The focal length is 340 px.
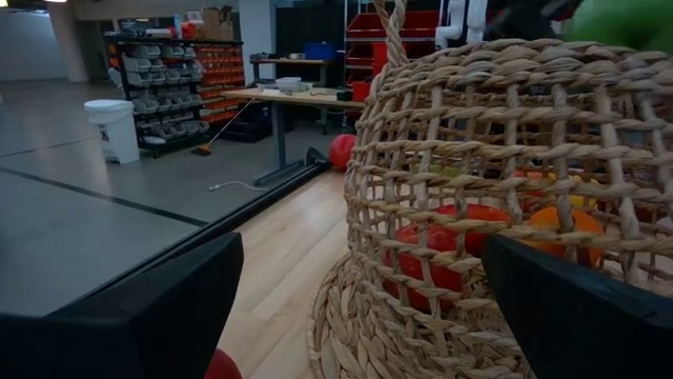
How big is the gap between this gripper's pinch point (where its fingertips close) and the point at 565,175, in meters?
0.092

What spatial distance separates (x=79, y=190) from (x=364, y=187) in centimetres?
307.0

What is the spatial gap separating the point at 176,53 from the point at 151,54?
0.255 meters

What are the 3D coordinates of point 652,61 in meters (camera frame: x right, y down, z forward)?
(0.134, -0.056, 0.145)

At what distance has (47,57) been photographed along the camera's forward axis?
4.882m

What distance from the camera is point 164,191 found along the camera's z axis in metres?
2.579

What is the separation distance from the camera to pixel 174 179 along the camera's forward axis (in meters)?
2.823

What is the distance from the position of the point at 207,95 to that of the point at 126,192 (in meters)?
1.620

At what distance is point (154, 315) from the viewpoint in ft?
0.202

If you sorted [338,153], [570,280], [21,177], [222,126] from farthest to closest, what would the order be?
[222,126] → [21,177] → [338,153] → [570,280]

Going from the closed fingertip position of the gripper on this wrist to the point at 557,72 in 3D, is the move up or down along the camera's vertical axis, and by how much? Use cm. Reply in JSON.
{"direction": "up", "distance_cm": 7.1}

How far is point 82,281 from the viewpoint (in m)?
1.606

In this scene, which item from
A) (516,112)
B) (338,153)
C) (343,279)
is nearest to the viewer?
(516,112)

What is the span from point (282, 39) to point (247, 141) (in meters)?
1.343

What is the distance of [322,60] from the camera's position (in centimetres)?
354.7

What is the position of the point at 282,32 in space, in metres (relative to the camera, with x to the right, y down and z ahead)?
(-0.692, -1.940, 4.114)

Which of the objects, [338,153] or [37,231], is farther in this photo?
[37,231]

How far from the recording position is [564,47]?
0.153 m

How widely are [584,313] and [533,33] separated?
1.084ft

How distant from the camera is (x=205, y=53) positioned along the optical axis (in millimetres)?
3658

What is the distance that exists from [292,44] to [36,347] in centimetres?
445.0

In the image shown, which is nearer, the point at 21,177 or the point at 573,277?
the point at 573,277

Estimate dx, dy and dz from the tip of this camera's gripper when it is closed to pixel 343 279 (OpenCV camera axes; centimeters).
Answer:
(-0.6, 6.7, 22.6)

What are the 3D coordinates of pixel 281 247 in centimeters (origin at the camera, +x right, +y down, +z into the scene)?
(-7.3, 7.0, 43.0)

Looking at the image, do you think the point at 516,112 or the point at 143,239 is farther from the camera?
the point at 143,239

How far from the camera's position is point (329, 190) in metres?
0.606

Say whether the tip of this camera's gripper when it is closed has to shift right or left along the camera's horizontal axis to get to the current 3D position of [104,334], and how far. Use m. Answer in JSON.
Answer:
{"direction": "left", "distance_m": 0.045}
